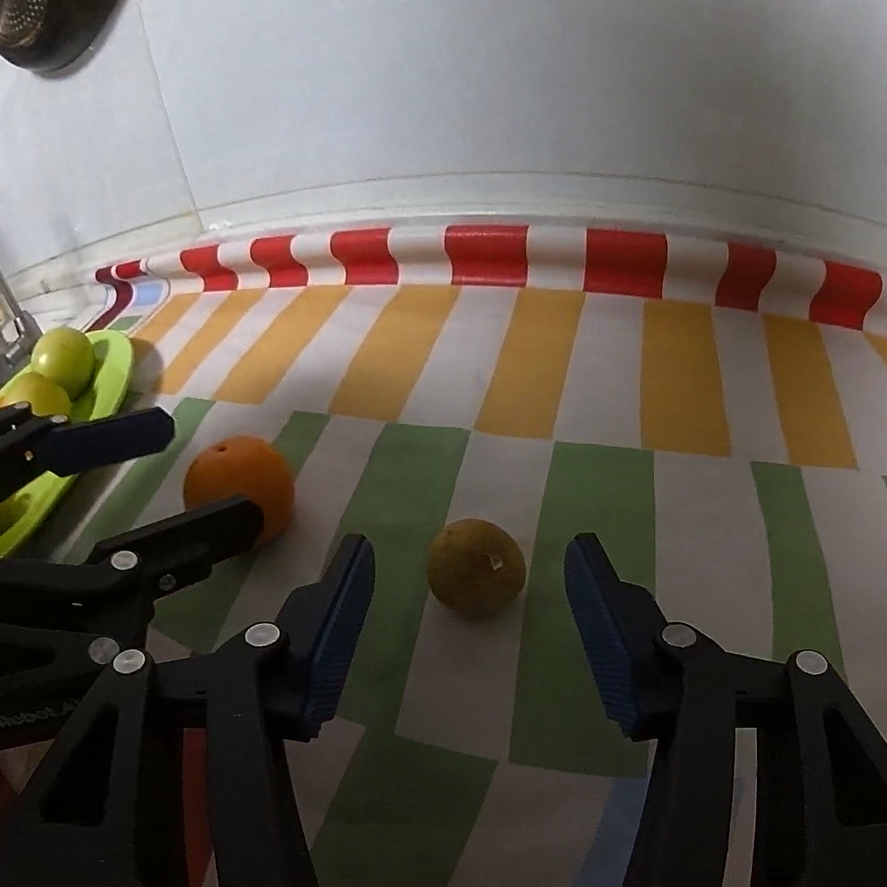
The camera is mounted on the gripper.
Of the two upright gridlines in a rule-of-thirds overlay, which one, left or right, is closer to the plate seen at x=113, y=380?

left

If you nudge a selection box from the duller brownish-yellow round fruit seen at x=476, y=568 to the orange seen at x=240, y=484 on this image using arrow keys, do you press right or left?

left

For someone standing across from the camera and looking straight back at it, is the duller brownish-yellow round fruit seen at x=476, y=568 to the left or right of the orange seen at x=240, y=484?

left

